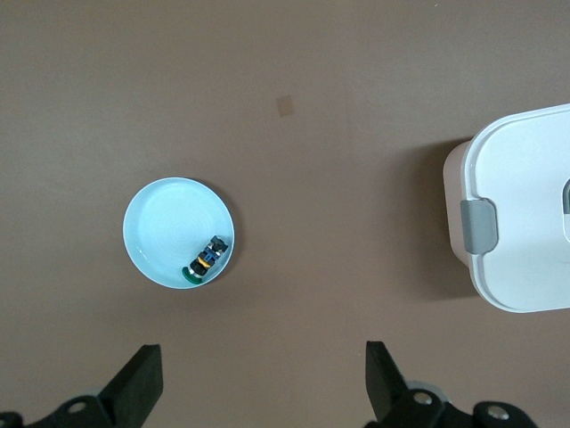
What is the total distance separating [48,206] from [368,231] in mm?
544

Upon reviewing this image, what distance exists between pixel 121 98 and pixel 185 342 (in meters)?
0.427

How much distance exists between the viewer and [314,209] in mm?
562

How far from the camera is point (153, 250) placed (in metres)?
0.585

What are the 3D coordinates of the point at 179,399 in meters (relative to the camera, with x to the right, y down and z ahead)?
(-0.198, 0.333, 0.627)

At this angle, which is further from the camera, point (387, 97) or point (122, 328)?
point (122, 328)

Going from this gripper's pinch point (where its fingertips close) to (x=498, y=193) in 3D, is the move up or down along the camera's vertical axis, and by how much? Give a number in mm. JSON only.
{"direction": "up", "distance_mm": 91}

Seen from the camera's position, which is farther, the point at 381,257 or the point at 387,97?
the point at 381,257

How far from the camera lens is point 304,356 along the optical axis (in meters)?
0.600

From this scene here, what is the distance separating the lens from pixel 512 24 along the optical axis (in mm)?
505

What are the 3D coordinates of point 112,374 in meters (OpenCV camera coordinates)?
(-0.321, 0.288, 0.628)

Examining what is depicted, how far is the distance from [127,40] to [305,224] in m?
0.405

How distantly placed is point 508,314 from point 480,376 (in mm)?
120

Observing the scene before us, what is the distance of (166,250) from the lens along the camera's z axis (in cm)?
58.4

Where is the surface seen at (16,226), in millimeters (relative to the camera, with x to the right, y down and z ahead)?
(-473, 16, 596)

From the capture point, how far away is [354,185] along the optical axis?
1.814 ft

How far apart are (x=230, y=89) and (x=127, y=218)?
26.8 centimetres

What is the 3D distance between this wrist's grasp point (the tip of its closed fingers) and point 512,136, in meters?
0.372

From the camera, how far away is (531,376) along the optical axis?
582 millimetres

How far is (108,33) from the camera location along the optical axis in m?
0.540

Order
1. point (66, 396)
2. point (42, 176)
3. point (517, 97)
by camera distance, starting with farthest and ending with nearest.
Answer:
point (66, 396), point (42, 176), point (517, 97)

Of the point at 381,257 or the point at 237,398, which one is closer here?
the point at 381,257

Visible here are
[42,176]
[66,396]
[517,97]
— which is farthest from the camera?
[66,396]

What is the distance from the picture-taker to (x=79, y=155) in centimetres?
57.2

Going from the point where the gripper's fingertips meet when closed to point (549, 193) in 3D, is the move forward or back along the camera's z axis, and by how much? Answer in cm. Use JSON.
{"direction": "forward", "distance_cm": 22.6}

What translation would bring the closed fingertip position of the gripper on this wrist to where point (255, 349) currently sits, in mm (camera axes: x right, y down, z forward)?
(-47, 167, 440)

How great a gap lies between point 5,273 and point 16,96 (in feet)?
1.006
